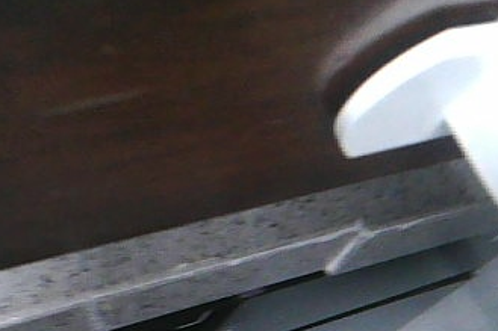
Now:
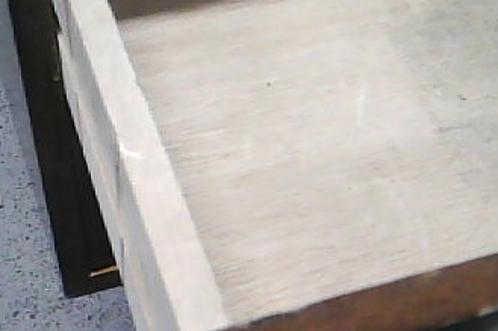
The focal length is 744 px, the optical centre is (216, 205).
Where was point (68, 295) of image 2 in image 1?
out of view
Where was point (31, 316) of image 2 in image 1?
out of view
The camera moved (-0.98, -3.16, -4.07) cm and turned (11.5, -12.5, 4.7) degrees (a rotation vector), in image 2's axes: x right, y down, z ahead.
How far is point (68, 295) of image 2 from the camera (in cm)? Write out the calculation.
In image 1: out of view, so can't triangulate
Depth by eye ≈ 33.3 cm
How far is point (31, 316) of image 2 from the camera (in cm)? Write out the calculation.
In image 1: out of view, so can't triangulate
Depth by eye ≈ 32.8 cm
